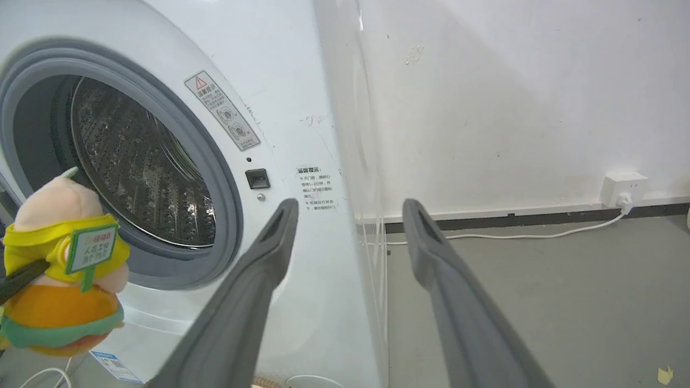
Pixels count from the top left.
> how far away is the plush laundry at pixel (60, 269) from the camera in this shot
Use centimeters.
About 19.4 cm.
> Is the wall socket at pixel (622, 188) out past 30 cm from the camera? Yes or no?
Yes.
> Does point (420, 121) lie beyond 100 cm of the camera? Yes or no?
No.
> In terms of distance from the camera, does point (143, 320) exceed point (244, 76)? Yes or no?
Yes.
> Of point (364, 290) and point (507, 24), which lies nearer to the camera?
Point (364, 290).
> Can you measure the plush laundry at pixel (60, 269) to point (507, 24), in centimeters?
About 84.8 cm.
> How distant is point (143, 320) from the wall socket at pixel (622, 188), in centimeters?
About 117.7 cm.
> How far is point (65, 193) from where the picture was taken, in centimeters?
About 22.7 cm.
